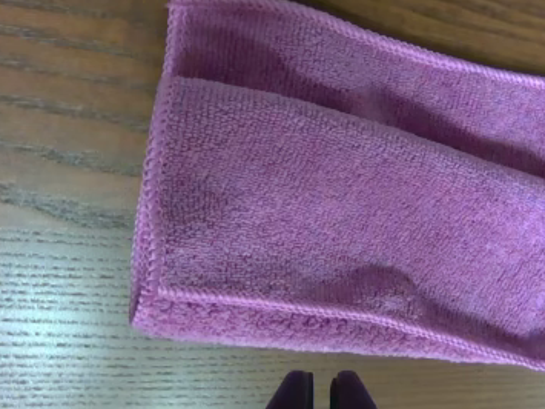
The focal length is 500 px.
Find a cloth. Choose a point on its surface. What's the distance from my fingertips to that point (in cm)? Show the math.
Where the fingertips would meet: pixel (314, 396), depth ≈ 9.5 cm
Cloth: pixel (412, 203), depth ≈ 18.4 cm
Ahead = object depth - fingertip depth = 18.4 - 9.5 = 8.9 cm
Right of the fingertips ≈ 3.5 cm
Down from the fingertips ≈ -3.9 cm
Distance = sqrt(ahead^2 + right^2 + down^2) = sqrt(8.9^2 + 3.5^2 + (-3.9)^2) = 10.3 cm
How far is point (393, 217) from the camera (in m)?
0.185
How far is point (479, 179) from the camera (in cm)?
18.5
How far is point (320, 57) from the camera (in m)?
0.175
